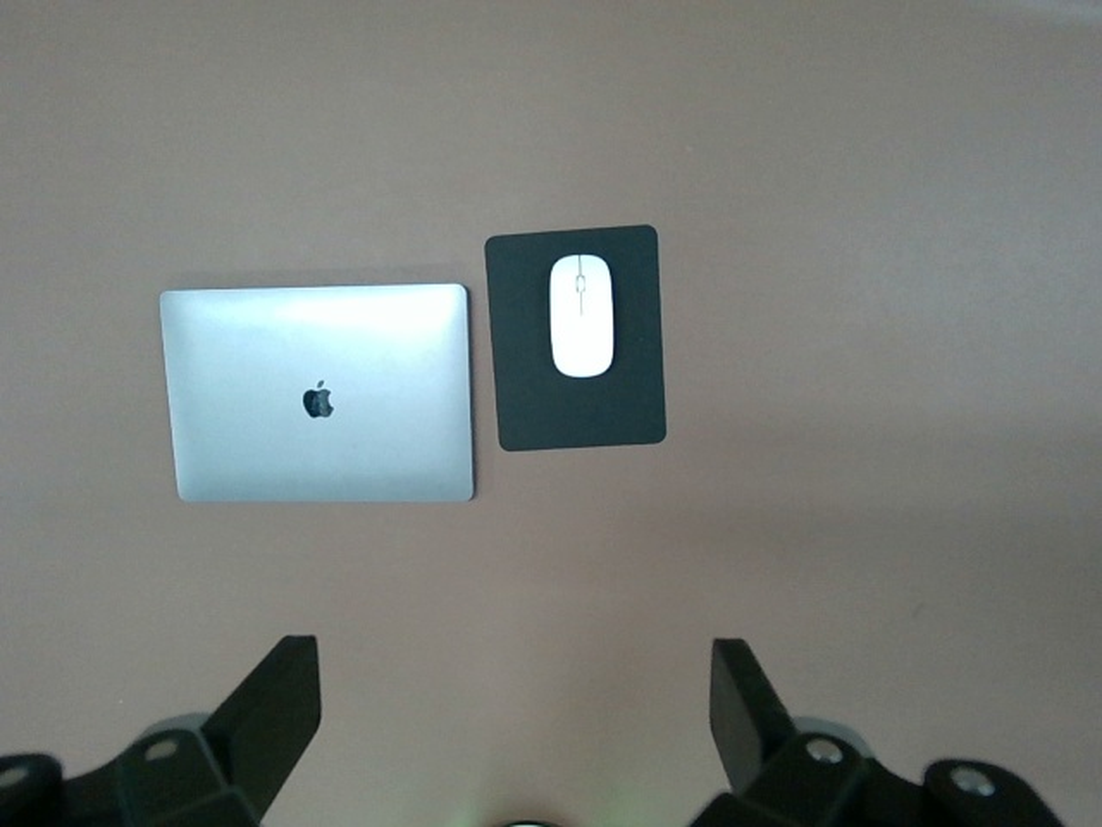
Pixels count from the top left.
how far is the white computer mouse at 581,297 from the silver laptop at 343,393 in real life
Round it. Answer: Approximately 25 centimeters.
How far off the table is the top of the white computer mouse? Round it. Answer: Its top is 2 centimeters up.
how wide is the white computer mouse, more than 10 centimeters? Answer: No
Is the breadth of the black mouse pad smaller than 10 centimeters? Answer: No
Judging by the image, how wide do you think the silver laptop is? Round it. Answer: I'd say 21 centimeters.
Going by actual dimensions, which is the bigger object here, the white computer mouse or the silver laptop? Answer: In real life, the silver laptop.
